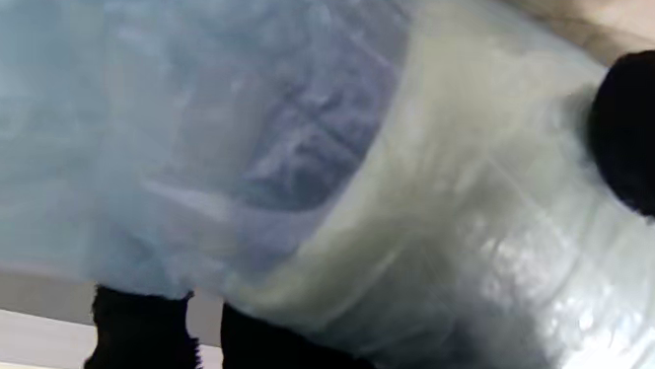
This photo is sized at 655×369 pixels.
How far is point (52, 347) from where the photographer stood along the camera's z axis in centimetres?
41.0

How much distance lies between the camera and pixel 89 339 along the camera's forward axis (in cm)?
42.7

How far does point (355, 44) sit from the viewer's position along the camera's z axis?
93mm

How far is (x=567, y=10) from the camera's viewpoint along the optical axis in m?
0.113

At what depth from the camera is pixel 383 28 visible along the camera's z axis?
9.3 cm

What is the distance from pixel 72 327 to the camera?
0.422 meters

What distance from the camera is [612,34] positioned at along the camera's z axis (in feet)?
0.381
